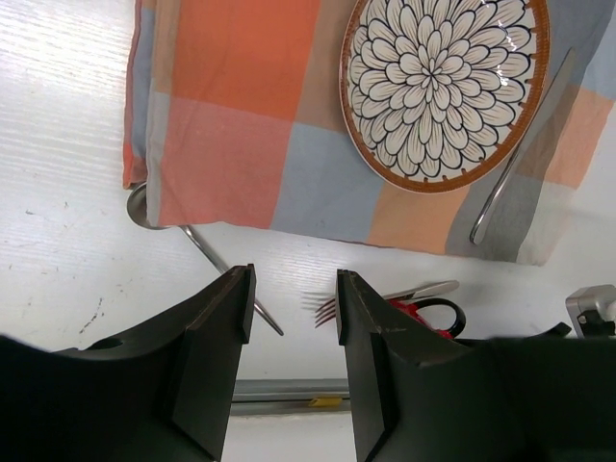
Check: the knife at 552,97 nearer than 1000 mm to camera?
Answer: Yes.
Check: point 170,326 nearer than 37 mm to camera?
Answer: No.
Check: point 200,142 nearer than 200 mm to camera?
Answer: No.
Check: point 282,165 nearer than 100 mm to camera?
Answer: No.
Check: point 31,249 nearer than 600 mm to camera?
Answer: Yes.
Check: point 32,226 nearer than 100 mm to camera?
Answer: No.
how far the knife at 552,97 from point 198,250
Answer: About 394 mm.
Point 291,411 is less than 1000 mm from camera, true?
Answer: Yes.
